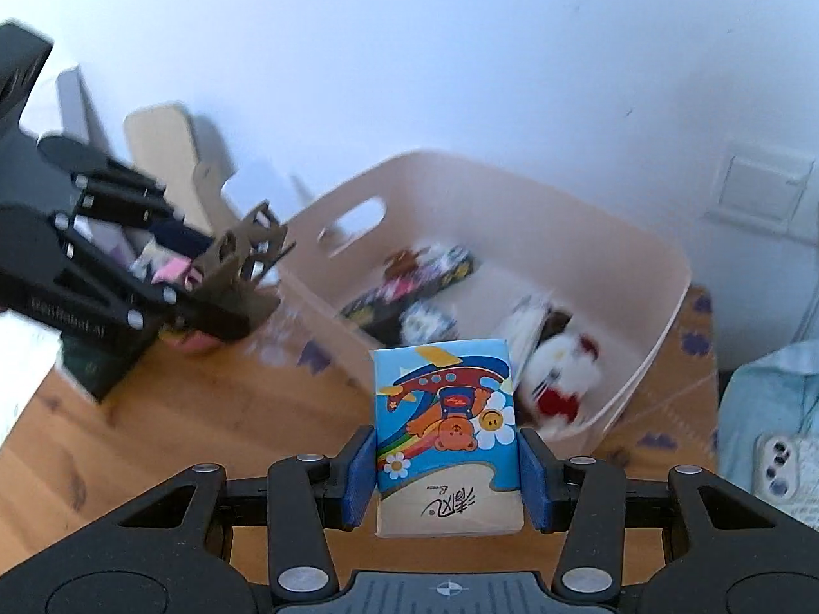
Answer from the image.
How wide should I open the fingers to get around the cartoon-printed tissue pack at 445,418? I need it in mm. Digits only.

45

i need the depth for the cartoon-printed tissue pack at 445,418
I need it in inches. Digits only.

4.9

